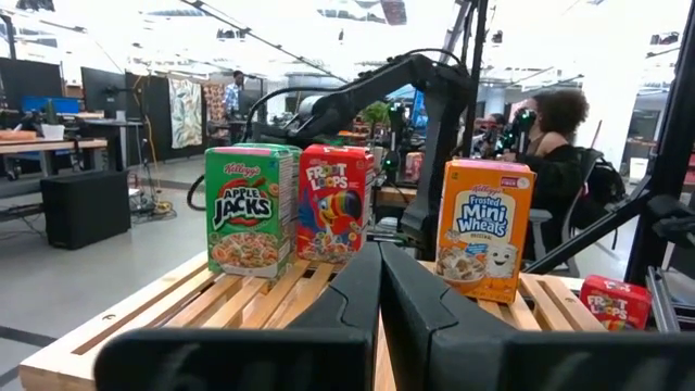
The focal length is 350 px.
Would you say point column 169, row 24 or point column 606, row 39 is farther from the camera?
point column 169, row 24
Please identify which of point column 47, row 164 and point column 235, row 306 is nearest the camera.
point column 235, row 306
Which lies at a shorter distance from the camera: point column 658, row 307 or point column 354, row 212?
point column 354, row 212
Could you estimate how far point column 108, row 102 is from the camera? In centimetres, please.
366
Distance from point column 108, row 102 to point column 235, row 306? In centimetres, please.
430
